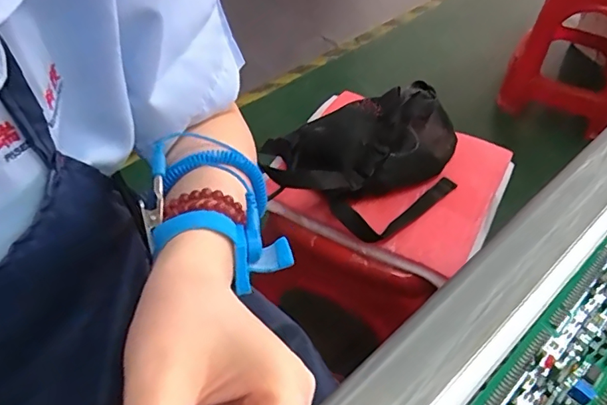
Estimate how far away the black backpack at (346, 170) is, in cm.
66.1
